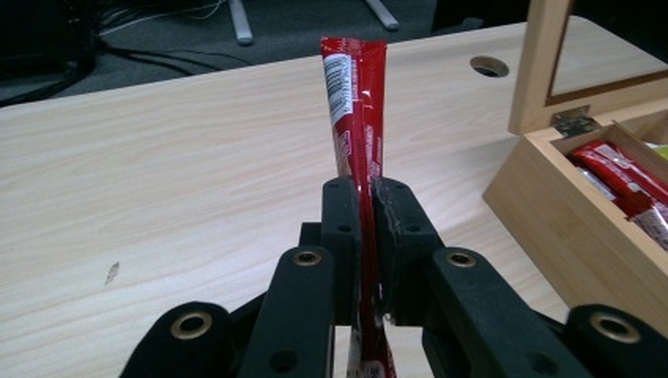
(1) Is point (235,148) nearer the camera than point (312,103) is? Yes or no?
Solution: Yes
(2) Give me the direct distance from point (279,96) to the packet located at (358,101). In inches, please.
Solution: 10.8
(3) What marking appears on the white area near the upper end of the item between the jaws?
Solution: A barcode
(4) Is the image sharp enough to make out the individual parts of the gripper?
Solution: Yes, the image is clear enough for the individual parts of the gripper to be distinguished.
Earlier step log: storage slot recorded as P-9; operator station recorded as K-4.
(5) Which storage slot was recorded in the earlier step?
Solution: The storage slot was recorded as P-9.
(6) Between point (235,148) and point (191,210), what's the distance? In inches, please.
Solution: 2.9
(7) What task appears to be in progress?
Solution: The gripper appears to be handling a red stick sachet near an open wooden box, possibly to put it in or after taking it out.
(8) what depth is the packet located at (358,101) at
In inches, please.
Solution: 4.5
